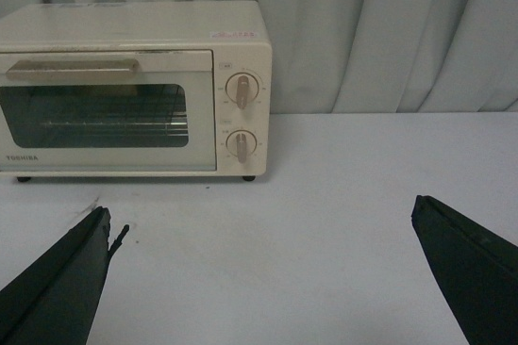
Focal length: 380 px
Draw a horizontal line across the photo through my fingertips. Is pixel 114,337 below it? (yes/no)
Yes.

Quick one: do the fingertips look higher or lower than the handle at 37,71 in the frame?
In the frame, the fingertips appear lower than the handle at 37,71.

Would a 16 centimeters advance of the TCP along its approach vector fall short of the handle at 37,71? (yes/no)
yes

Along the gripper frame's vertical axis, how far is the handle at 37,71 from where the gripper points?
Go 7.6 centimeters down.

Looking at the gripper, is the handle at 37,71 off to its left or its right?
The handle at 37,71? left.

